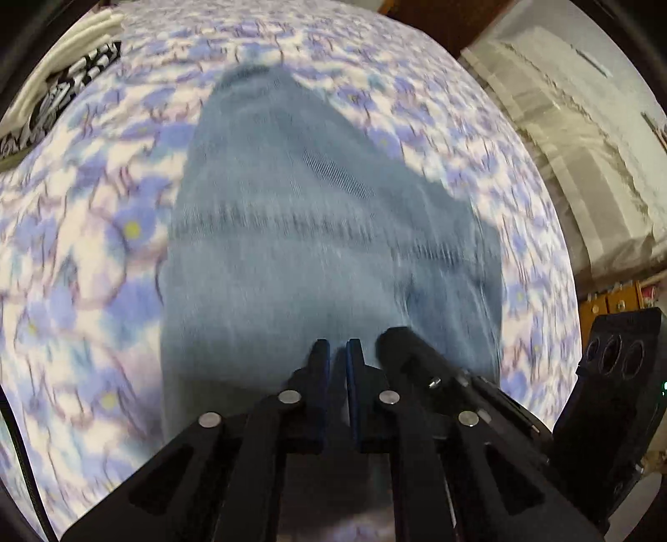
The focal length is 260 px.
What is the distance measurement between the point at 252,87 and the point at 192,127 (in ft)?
0.28

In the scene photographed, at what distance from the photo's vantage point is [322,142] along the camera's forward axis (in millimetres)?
203

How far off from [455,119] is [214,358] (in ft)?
1.64

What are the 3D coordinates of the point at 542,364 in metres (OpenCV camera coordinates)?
(0.305, 0.121, 0.268)

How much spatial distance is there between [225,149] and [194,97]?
10.5 cm

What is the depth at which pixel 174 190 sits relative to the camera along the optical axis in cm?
15.3

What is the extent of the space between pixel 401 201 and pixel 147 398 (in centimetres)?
24.0

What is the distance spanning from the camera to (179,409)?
0.11 meters

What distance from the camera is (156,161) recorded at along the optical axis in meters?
0.15

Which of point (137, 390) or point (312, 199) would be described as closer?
point (137, 390)

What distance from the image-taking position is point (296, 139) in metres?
0.19

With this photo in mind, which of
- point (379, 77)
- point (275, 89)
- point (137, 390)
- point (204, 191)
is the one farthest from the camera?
point (379, 77)

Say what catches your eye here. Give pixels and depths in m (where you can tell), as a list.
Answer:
- jeans (324, 234): 0.168 m
- bed (82, 258)

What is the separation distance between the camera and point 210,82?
194mm

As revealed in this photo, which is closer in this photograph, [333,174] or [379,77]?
[333,174]

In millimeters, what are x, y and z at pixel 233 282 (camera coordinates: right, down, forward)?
(-59, 0, 141)

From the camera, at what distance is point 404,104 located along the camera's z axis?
300 millimetres

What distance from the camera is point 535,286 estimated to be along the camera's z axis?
30.3 cm
